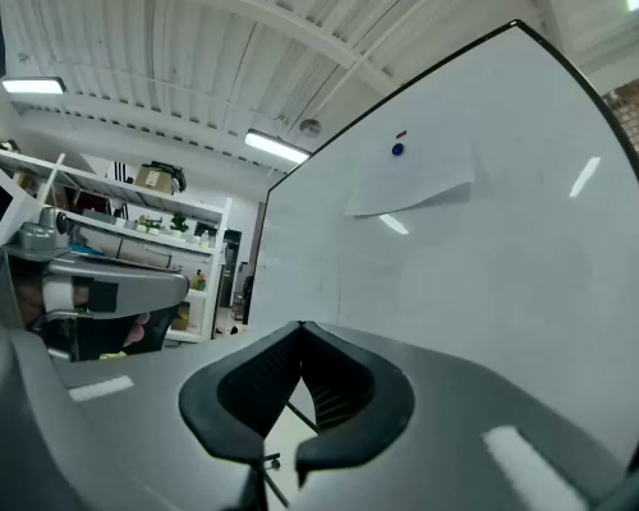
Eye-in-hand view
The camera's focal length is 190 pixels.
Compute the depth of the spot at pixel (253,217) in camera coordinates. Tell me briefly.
Depth: 5357 millimetres.
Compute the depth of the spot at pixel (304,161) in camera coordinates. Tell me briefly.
Depth: 716 millimetres.
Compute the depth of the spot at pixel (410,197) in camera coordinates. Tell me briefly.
Depth: 349 millimetres.
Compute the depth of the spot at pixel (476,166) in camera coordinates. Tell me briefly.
Depth: 253 millimetres.
